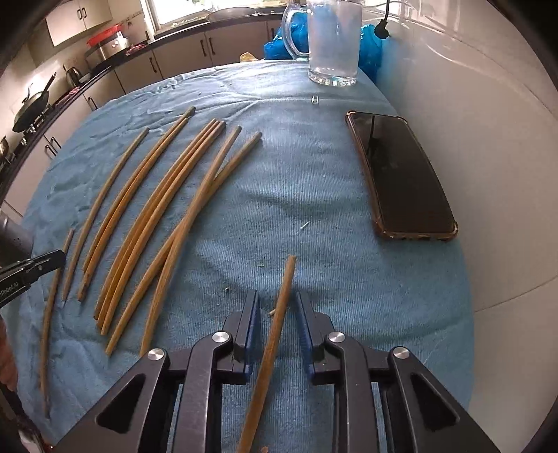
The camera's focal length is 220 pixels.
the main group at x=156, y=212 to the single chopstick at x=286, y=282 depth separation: 0.033 metres
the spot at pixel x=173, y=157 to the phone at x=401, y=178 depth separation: 0.042 metres
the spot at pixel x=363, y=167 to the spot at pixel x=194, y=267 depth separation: 0.027 metres
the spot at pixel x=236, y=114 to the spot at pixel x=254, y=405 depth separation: 0.130 metres
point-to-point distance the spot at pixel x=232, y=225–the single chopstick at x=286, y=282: 0.060 metres
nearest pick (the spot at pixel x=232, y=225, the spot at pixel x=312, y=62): the spot at pixel x=232, y=225
